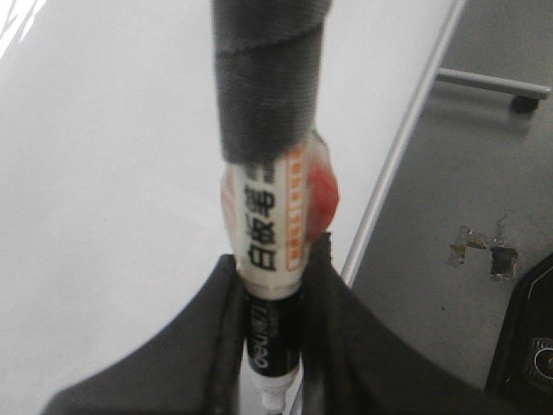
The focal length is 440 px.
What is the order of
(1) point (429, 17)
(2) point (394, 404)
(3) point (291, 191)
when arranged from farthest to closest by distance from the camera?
(1) point (429, 17) → (3) point (291, 191) → (2) point (394, 404)

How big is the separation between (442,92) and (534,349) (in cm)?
65.8

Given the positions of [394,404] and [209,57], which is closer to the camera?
[394,404]

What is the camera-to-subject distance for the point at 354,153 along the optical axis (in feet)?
1.261

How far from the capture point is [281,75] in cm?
6.9

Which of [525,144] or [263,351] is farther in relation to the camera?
[525,144]

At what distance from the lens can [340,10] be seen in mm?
351

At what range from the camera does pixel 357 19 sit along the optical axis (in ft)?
1.191

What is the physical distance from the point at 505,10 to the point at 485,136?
38.6cm

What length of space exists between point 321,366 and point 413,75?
388 mm

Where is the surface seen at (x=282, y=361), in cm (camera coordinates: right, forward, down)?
(0.2, 11.9, 4.1)

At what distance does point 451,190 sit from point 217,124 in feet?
2.986

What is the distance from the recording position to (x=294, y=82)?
0.070 metres

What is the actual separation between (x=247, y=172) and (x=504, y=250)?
3.393ft

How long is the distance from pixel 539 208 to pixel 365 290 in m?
0.424

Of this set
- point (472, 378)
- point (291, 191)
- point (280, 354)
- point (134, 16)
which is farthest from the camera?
point (472, 378)

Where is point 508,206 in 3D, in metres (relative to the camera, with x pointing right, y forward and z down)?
(0.526, 1.009, -0.004)

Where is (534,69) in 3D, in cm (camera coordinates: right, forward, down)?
(64.4, 109.6, -34.5)

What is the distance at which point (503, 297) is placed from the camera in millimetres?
953

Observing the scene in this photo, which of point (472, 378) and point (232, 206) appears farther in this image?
point (472, 378)

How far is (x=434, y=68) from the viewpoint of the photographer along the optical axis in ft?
1.436

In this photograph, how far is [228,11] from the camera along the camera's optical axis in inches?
2.52

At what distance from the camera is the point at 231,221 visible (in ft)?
0.330
